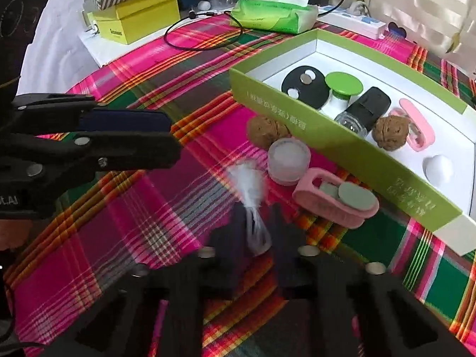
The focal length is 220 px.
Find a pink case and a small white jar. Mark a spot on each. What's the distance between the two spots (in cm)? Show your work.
Pink case: at (417, 124), depth ≈ 14.2 cm
Small white jar: at (288, 161), depth ≈ 13.4 cm
Offset across the image ≈ 11.7 cm
Depth offset = 14.2 − 13.4 = 0.8 cm
Straight-line distance = √(offset across the image² + depth offset²) = √(11.7² + 0.8²) = 11.7 cm
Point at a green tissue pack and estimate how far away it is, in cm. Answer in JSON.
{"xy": [275, 12], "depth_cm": 30.4}
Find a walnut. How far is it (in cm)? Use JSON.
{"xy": [392, 132], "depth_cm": 13.7}
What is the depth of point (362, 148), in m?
0.121
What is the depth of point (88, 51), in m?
0.415
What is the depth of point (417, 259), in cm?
9.9
